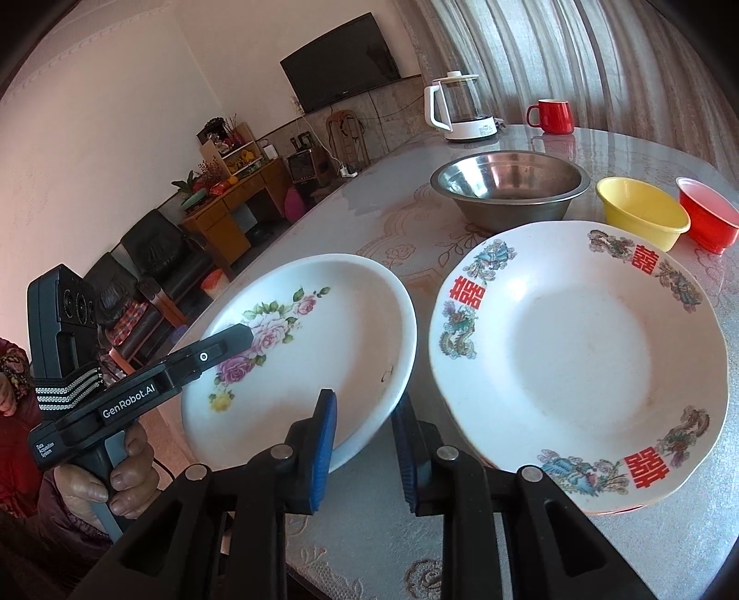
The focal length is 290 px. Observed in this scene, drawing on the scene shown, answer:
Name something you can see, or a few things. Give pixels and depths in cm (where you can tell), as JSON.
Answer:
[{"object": "red bowl", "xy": [709, 217]}, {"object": "white kettle", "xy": [460, 111], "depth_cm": 48.5}, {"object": "yellow bowl", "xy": [642, 210]}, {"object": "red mug", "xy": [552, 116], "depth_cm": 41.5}, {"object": "steel bowl", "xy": [511, 189], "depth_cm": 28.3}]

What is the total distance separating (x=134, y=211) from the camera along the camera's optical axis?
1.931 m

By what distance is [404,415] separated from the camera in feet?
0.324

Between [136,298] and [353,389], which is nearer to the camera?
[353,389]

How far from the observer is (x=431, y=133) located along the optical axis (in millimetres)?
698

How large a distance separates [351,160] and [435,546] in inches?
98.42

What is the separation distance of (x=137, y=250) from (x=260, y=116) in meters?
1.814

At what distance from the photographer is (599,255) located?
0.149 m

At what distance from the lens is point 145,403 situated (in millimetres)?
101

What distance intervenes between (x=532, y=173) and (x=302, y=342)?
0.316 metres

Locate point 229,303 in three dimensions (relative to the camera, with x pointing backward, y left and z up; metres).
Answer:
(-0.193, 0.099, 0.014)

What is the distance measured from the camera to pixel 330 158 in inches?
88.03

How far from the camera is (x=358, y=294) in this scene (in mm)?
174

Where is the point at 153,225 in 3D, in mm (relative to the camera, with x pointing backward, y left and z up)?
(-2063, 2009, 933)

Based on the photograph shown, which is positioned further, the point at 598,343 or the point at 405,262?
the point at 405,262

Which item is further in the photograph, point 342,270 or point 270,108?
point 270,108

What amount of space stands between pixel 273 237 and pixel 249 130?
4.366 ft

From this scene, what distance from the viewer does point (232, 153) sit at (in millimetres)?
2440
